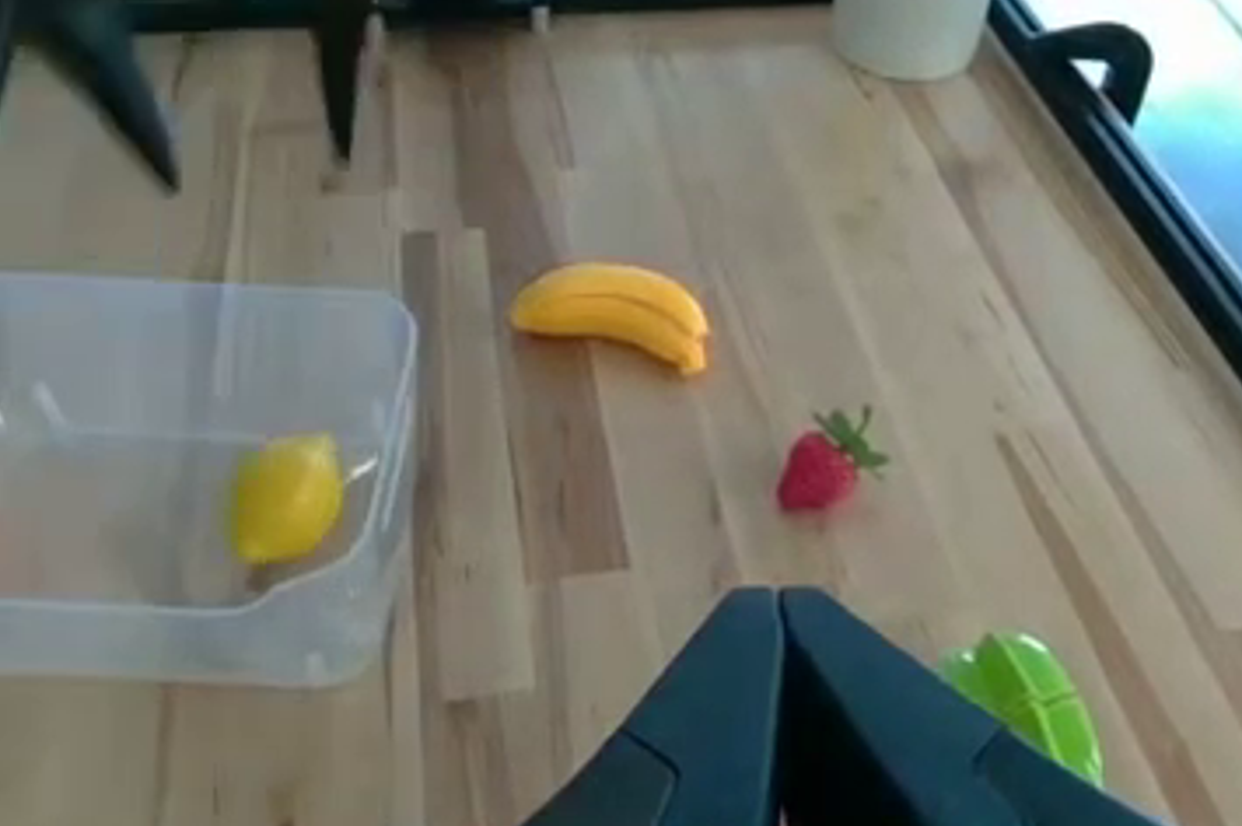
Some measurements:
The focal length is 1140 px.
- How wide does the lemon near (288, 495) measure (metres)? Just the number.
= 0.042
- Depth of the banana near (607, 316) from the viewer (metres)? Just the number.
= 0.538
